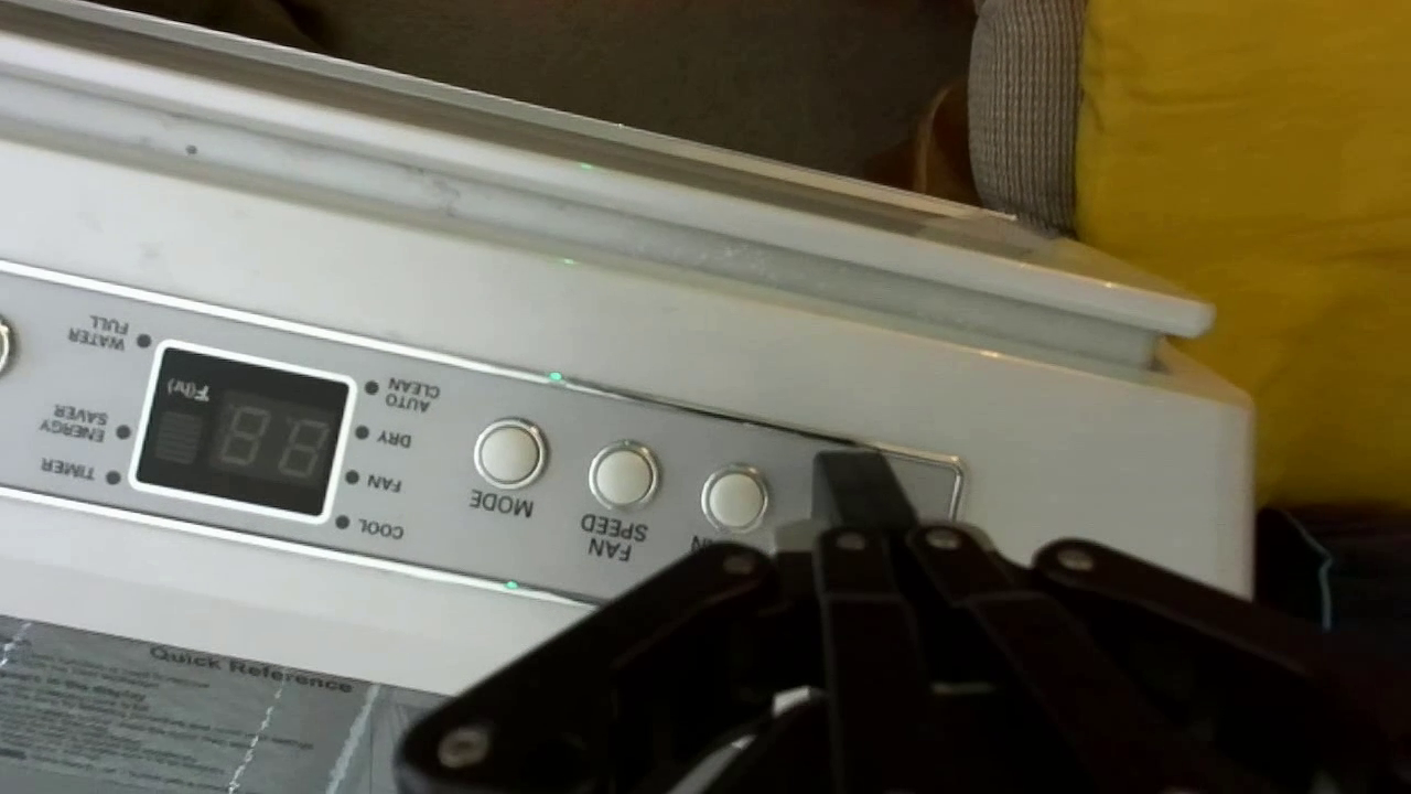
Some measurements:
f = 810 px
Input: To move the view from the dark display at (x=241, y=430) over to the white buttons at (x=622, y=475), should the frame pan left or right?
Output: right
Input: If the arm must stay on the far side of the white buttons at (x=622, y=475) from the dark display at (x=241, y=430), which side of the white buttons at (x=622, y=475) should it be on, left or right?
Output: right
